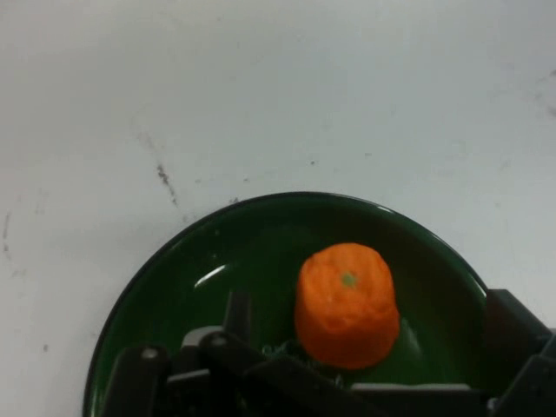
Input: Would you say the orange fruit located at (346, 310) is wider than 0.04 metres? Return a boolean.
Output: true
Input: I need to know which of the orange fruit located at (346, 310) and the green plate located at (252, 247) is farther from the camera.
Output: green plate
